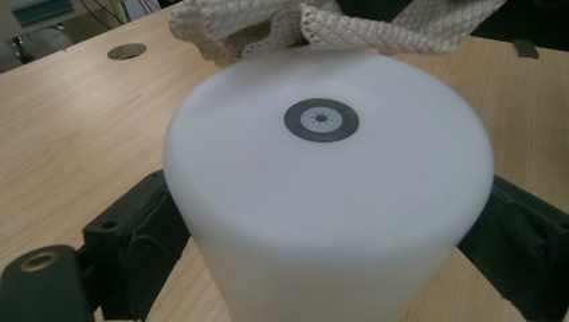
Query: the white cylinder at (329,195) further from lens than the quilted cloth at (349,31)
Reply YES or NO.
Result: NO
Query: the surface at (271,195) further from lens than the surface at (414,62)
Reply YES or NO.
Result: NO
Query: the surface at (124,192) further from lens than the surface at (455,117)
Reply YES or NO.
Result: YES
Query: the surface at (113,85) further from lens than the surface at (59,43)
Reply YES or NO.
Result: NO
Query: Please report the distance between the lens and the surface at (270,117).
Result: 0.064 metres
